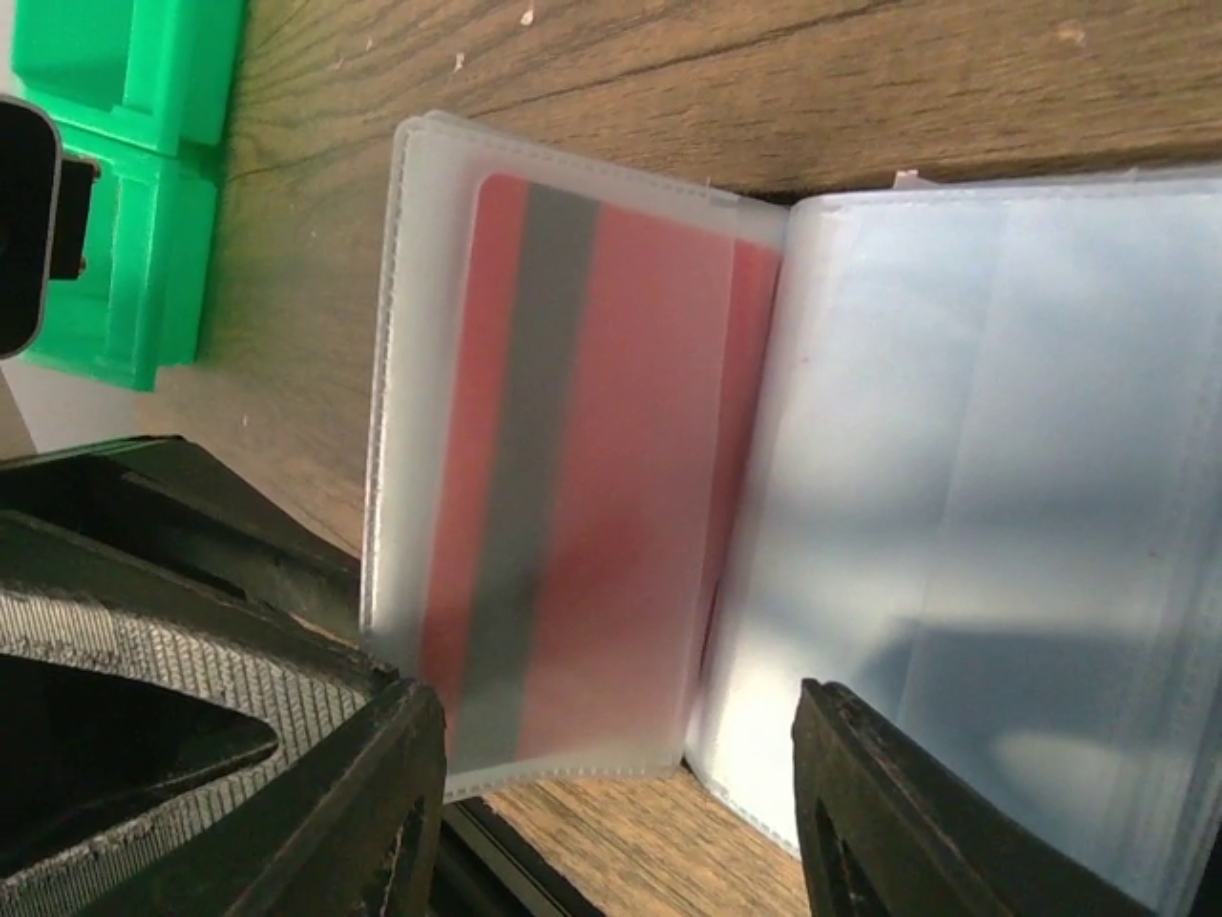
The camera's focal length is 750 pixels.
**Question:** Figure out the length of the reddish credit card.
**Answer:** The maximum extent of the reddish credit card is roughly 8.1 cm.

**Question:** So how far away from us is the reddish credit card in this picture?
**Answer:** Along the camera's viewing axis, the reddish credit card is 10.3 cm out.

